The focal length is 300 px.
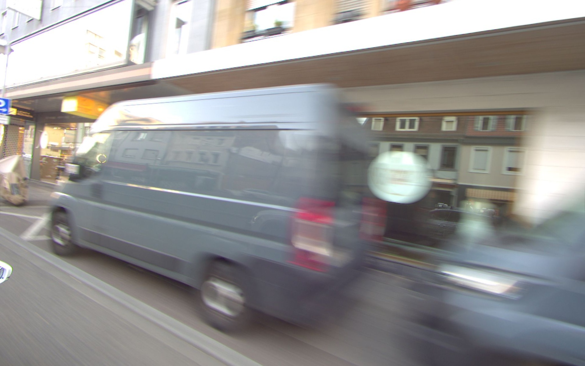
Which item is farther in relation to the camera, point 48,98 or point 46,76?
point 46,76

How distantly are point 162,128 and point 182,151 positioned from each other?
47 cm

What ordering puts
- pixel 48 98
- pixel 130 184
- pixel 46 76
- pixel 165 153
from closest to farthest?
pixel 165 153 < pixel 130 184 < pixel 48 98 < pixel 46 76

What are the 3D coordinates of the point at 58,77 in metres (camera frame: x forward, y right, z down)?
(12.37, -9.69, -4.49)

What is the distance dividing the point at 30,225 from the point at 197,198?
5.87 metres

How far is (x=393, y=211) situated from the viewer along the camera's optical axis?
1384cm

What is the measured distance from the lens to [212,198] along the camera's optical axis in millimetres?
3053

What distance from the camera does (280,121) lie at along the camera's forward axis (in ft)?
9.13

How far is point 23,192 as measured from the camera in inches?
338

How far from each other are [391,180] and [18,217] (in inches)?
345

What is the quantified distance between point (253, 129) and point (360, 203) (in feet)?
5.15

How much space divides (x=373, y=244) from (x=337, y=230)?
1.33m

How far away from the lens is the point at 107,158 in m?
4.09

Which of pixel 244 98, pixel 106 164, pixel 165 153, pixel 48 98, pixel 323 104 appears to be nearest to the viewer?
pixel 323 104

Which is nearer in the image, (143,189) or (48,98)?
(143,189)

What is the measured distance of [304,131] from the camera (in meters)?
2.62

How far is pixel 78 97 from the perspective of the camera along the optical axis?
10096 mm

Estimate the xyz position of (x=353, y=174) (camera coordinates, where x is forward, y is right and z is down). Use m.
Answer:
(3.29, 0.66, -0.18)

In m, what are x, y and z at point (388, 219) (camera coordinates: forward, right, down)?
(13.14, 4.12, 1.18)

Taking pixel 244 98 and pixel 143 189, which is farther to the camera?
pixel 143 189

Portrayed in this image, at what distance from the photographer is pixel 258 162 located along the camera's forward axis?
2790 millimetres

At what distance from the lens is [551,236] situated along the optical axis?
6.61 ft

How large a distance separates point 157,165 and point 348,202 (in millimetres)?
2253
